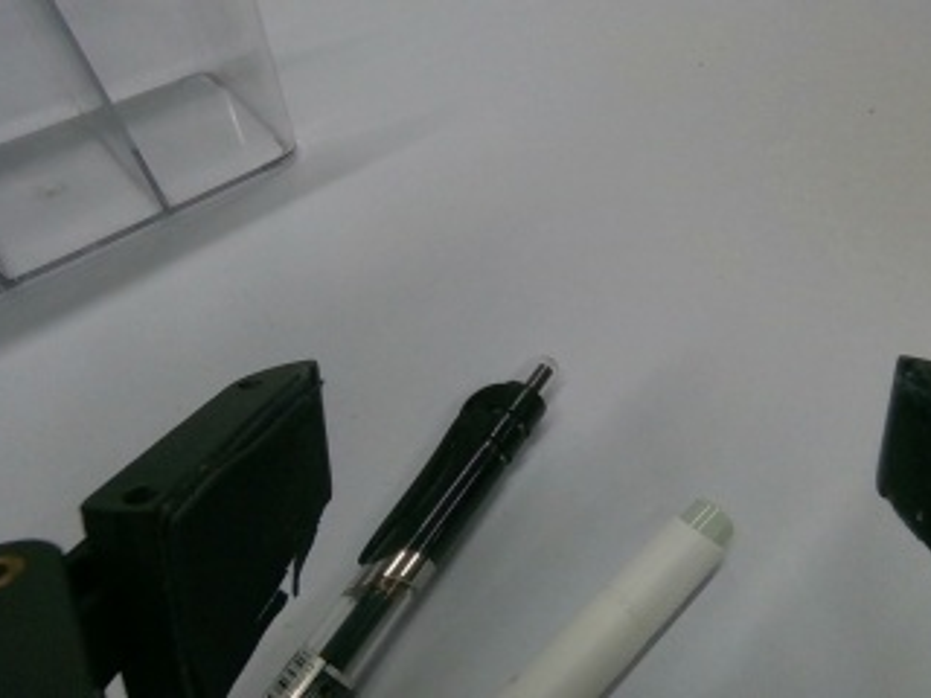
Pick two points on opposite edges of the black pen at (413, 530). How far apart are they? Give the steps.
Physical size ≈ 1.3 cm
Edge pixels: (390, 515), (445, 553)
Size in pixels = √((445 - 390)² + (553 - 515)²) = 67 px
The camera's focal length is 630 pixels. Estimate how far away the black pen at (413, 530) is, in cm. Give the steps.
Depth = focal length · physical size / size in pixels = 630 · 1.3 / 67 = 12.2 cm
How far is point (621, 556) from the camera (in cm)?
13.3
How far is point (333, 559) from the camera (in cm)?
12.8
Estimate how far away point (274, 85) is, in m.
0.204
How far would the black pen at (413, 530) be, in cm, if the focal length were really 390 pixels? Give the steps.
Depth = focal length · physical size / size in pixels = 390 · 1.3 / 67 = 7.6 cm
